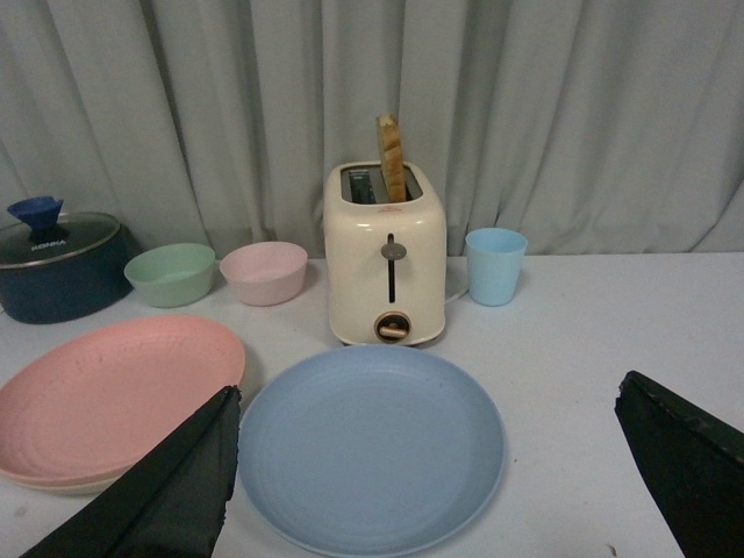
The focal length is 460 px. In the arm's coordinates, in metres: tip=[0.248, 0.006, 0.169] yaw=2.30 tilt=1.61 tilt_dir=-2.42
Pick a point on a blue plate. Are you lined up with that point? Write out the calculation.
Blue plate: pixel (370, 446)
Where the gripper would land if it went straight down: below the image
Error right in the image ≈ -0.017 m
Error up in the image ≈ 0.215 m
Image right, in the arm's axes = (cos(yaw), sin(yaw)) = (cos(2.30), sin(2.30)) = (-0.666, 0.746)
Image up, in the arm's axes = (-sin(yaw), cos(yaw)) = (-0.746, -0.666)
Move = error right * image right + error up * image up = -0.017 * (-0.666, 0.746) + 0.215 * (-0.746, -0.666) = (-0.149, -0.156) m
Goal = tip + move = (0.248, 0.006) + (-0.149, -0.156) = (0.099, -0.150) m
Length of the move = sqrt((-0.149)^2 + (-0.156)^2) = 0.216 m
Lined up (within 0.02 m)? 0.216 >= 0.02, so no
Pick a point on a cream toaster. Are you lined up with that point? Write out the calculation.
Cream toaster: pixel (386, 247)
Where the gripper would land if it went straight down: below the image
Error right in the image ≈ 0.003 m
Error up in the image ≈ 0.333 m
Image right, in the arm's axes = (cos(yaw), sin(yaw)) = (cos(2.30), sin(2.30)) = (-0.666, 0.746)
Image up, in the arm's axes = (-sin(yaw), cos(yaw)) = (-0.746, -0.666)
Move = error right * image right + error up * image up = 0.003 * (-0.666, 0.746) + 0.333 * (-0.746, -0.666) = (-0.250, -0.220) m
Goal = tip + move = (0.248, 0.006) + (-0.250, -0.220) = (-0.002, -0.214) m
Length of the move = sqrt((-0.250)^2 + (-0.220)^2) = 0.333 m
Lined up (within 0.02 m)? 0.333 >= 0.02, so no
